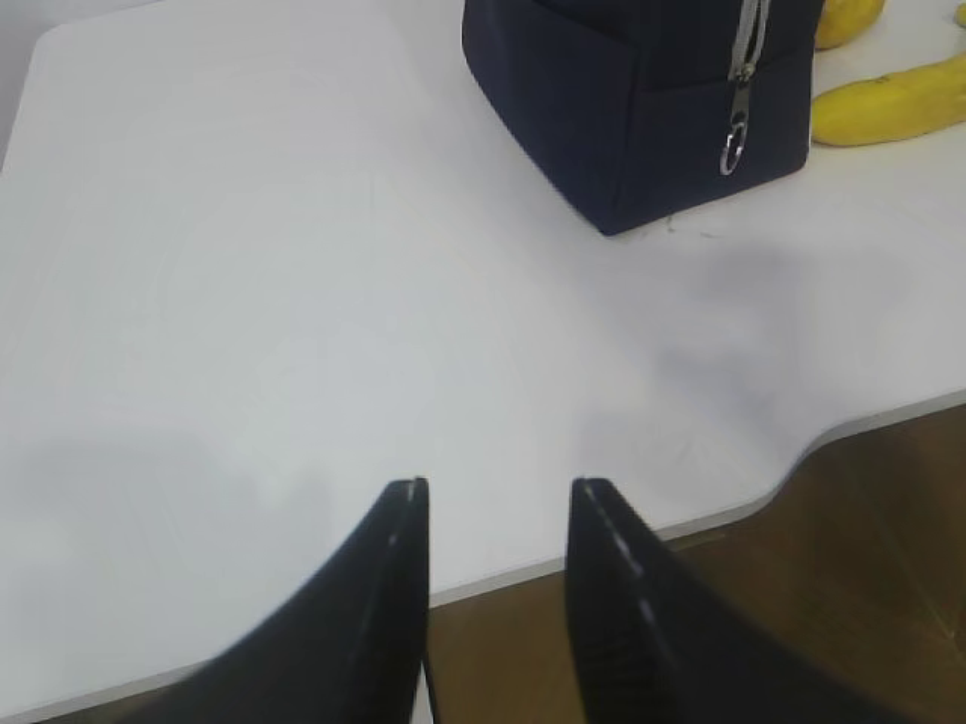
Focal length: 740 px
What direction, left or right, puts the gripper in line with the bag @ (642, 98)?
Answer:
right
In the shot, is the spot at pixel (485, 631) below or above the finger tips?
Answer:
below
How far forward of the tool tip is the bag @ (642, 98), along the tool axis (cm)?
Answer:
27
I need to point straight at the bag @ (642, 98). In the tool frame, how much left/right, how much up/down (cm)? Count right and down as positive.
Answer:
[7, -5]
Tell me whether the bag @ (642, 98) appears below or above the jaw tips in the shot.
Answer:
above
